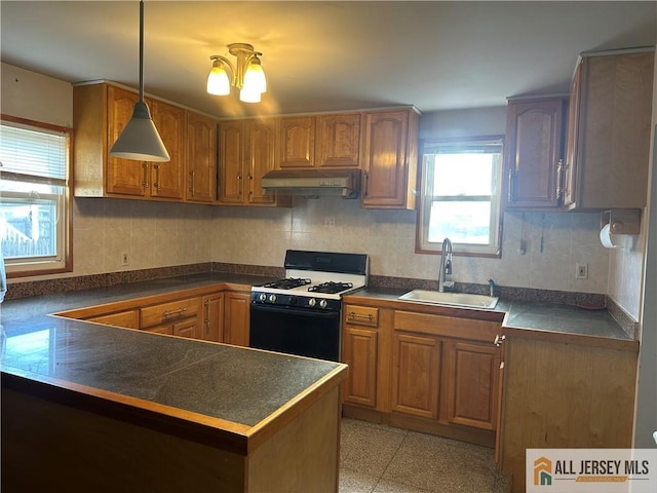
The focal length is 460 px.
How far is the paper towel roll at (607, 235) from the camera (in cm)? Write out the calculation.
Endpoints: (606, 224), (612, 248)
Actual size ≈ 13.4 cm
Apparent size = sqrt((612 - 606)^2 + (248 - 224)^2) = 25 px
Distance from the camera = focal length * actual size / apparent size = 460 * 13.4 / 25 = 246.6 cm
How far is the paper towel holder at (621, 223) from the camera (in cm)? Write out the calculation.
Endpoints: (600, 221), (640, 221)
Actual size ≈ 20.0 cm
Apparent size = 640 - 600 = 40 px
Distance from the camera = focal length * actual size / apparent size = 460 * 20.0 / 40 = 230.0 cm
